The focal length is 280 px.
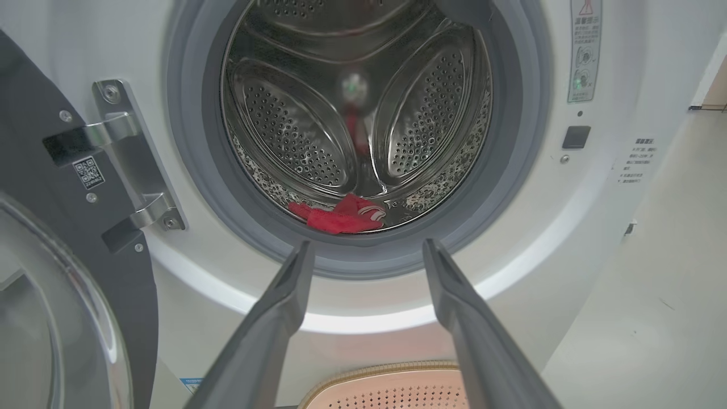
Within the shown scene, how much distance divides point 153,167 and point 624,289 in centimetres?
93.6

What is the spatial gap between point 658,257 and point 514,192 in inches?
33.31

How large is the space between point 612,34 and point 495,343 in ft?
0.85

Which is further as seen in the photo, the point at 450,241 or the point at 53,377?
the point at 450,241

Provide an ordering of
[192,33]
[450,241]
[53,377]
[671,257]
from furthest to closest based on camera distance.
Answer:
[671,257] → [450,241] → [192,33] → [53,377]

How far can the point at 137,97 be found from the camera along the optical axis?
0.20 meters

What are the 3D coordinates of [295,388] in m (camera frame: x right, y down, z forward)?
(-0.090, 0.263, 0.387)

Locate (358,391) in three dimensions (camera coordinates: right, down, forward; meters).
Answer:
(-0.003, 0.254, 0.369)

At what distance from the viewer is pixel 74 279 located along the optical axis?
0.515 ft

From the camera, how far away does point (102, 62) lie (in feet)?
0.62

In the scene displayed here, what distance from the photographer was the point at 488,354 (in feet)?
0.20

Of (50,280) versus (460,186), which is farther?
(460,186)

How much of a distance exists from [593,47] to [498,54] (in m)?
0.07

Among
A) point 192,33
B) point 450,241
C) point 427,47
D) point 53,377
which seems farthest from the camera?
point 427,47

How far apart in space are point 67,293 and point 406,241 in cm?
27.4

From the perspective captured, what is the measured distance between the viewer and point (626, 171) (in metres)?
0.24

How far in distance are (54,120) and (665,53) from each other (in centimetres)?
41.3

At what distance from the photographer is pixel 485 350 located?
0.06 metres

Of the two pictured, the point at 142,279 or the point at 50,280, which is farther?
the point at 142,279

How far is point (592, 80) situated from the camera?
216 mm

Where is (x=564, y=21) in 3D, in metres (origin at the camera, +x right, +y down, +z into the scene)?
(0.148, -0.130, 0.194)

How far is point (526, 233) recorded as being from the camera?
0.955 feet

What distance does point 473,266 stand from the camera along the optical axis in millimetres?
313
